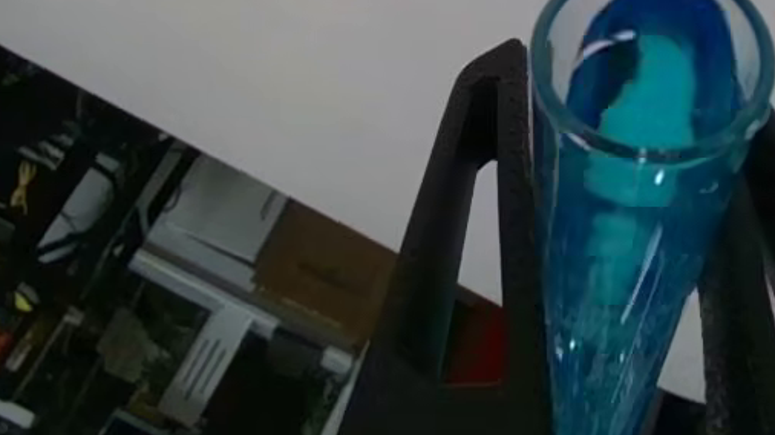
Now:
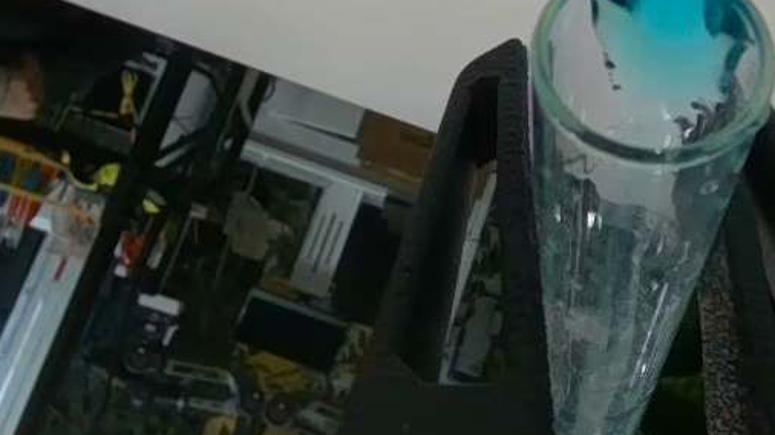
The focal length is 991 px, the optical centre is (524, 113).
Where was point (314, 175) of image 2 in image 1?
[205, 296]
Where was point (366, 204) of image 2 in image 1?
[254, 333]
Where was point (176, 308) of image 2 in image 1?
[29, 420]
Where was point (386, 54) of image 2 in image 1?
[300, 117]
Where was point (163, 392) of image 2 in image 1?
out of view
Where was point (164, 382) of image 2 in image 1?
out of view
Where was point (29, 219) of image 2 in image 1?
out of view
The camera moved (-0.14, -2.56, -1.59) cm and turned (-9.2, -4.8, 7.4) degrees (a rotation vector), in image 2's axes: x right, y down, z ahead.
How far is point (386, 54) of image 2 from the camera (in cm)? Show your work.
Same point in image 1: (300, 117)
Lens distortion: small
With the camera's turn undone = (300, 117) rotated by (9.2, 4.8, -7.4) degrees = (376, -18)
Parallax in y = -18 - 54 = -72 px
Pixels from centre = -18 - 113 = -131 px
Depth = (focal length · move down - pixels from centre · move ahead) / parallax = (991 · (-2.56) - (-131) · (-1.59)) / (-72) = (-2536.96 - 208.29) / (-72) = -2745.25 / (-72) = 38.1 cm
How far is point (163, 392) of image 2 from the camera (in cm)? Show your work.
Same point in image 1: out of view, so can't triangulate
Depth ≈ 266.6 cm
